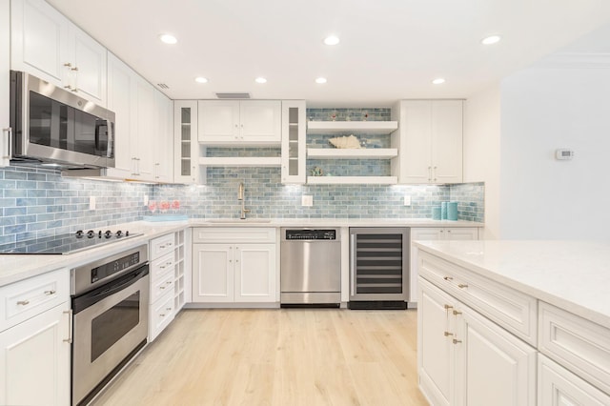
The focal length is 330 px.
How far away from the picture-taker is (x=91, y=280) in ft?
6.06

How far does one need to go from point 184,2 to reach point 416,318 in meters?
3.36

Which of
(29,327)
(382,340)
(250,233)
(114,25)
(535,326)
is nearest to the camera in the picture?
(535,326)

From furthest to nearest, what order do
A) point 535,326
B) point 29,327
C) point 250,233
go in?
point 250,233 > point 29,327 > point 535,326

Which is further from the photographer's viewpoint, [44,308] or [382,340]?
[382,340]

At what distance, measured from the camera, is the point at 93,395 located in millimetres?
1888

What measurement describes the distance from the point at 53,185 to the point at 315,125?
8.51ft

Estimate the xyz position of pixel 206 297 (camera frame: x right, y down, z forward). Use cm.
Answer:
(-109, 104, 359)

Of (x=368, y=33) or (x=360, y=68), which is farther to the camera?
(x=360, y=68)

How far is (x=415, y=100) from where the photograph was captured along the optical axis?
3.86m

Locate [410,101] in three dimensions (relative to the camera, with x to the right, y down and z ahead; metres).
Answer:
(1.25, -1.20, 3.86)

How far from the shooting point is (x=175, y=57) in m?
2.72

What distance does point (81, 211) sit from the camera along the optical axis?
2.75 metres

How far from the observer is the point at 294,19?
2.15 meters

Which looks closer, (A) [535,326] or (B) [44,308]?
(A) [535,326]

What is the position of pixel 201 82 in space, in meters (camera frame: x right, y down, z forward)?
(-1.04, -1.21, 3.28)

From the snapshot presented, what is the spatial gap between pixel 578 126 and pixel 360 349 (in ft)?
9.83

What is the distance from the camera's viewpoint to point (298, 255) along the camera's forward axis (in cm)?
361

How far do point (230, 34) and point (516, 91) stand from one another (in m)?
2.76

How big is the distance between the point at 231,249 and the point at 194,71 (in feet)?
5.99

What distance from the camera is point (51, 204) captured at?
2406mm

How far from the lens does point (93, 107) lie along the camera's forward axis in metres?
2.27

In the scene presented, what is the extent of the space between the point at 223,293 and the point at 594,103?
423 centimetres
